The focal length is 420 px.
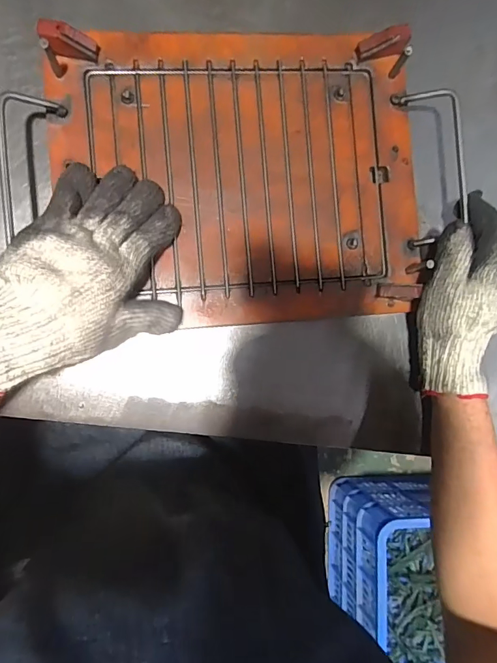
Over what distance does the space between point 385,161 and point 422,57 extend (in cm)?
13.3

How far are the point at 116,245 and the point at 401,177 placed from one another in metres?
0.254

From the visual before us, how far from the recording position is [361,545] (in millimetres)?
894

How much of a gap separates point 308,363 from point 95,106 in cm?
27.8

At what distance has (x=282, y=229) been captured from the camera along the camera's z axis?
0.364 meters

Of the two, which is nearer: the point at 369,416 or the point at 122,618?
the point at 122,618

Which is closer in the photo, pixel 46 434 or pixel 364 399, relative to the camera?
pixel 364 399

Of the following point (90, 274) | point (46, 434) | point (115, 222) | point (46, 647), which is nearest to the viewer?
point (46, 647)

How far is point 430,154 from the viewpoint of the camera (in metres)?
0.402

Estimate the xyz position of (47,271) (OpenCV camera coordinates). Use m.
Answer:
(-0.129, -0.038, 0.273)

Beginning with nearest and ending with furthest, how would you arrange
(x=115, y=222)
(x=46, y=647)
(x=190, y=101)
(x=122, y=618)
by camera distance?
(x=46, y=647)
(x=122, y=618)
(x=115, y=222)
(x=190, y=101)

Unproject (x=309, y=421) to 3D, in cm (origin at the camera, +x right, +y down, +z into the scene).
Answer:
(5.4, 8.0, 37.8)

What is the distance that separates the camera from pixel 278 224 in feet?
1.194

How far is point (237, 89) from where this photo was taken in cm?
36.1

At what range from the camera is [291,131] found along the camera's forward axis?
367 mm

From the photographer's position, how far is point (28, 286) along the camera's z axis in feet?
0.884

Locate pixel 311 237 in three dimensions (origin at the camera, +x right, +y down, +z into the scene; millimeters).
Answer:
(54, -81, 366)

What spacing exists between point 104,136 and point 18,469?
33.5 cm

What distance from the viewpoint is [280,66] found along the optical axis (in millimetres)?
367

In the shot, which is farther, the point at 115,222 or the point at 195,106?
the point at 195,106

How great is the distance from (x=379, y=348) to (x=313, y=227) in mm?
123

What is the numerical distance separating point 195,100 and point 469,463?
1.209ft

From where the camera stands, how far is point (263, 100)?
0.364 meters
